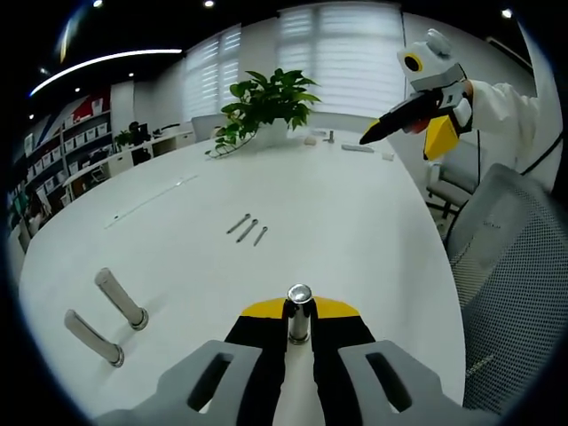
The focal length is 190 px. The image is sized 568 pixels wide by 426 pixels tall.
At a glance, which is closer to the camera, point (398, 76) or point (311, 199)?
point (311, 199)

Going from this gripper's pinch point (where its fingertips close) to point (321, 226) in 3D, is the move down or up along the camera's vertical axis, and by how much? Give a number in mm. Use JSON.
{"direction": "up", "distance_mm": 44}

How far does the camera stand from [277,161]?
0.556 m

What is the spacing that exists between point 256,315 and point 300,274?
0.354ft

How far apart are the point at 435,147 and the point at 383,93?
2321 millimetres

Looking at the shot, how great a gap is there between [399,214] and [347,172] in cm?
22.3

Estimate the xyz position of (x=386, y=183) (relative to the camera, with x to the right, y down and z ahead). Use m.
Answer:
(0.229, -0.084, 0.432)

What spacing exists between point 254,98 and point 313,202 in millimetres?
577

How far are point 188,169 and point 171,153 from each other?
0.493m

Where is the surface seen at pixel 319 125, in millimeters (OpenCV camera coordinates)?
(309, -1174, 2211)

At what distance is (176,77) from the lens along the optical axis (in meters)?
2.750

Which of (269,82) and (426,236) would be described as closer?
(426,236)

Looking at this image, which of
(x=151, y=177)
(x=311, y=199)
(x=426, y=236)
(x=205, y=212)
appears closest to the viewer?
(x=426, y=236)

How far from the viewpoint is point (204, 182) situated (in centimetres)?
41.2

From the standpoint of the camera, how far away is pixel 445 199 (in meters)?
1.166

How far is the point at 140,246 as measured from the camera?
8.03 inches

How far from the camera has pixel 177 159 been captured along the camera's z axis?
2.167 feet

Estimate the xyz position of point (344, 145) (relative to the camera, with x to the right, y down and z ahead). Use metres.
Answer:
(0.227, -0.332, 0.808)

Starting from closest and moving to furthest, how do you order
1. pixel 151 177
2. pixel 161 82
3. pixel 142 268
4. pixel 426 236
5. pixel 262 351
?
pixel 262 351, pixel 142 268, pixel 426 236, pixel 151 177, pixel 161 82

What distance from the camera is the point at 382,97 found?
173.5cm

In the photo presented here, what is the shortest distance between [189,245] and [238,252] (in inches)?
2.84

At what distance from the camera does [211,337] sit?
0.120 metres

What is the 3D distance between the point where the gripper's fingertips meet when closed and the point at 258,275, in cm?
8.1

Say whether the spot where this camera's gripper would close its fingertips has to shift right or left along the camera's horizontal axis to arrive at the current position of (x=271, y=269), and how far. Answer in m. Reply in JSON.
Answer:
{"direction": "left", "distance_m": 0.030}

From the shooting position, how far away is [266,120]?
0.651 meters

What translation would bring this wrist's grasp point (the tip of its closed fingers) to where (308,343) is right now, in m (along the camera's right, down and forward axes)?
(0.006, 0.041, 0.008)

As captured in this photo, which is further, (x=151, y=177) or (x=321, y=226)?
(x=151, y=177)
